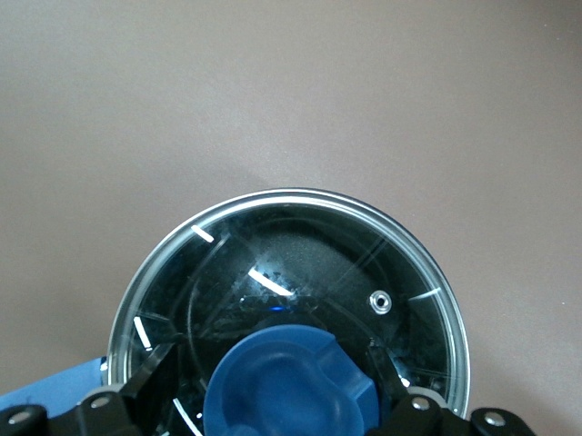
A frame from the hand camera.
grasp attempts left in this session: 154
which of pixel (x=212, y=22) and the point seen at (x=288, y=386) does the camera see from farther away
Pixel (x=212, y=22)
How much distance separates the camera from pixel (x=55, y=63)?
10.2 in
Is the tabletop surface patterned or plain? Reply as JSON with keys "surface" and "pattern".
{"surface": "tabletop", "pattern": "plain"}
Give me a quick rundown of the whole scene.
A round, see-through lid with a shiny rim sits at the bottom of the frame, with a rounded blue piece in front of its middle. Black parts with metal screws come in along the bottom edge, and there's a blue strip at the lower left. The rest is a bare greyish-beige surface.
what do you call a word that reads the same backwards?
a palindrome
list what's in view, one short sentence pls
There's a clear round lid, a rounded blue piece, a blue strip, and black parts with metal screws on a plain surface.
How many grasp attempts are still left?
There are 154 grasp attempts left.
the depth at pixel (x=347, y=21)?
10.4 in
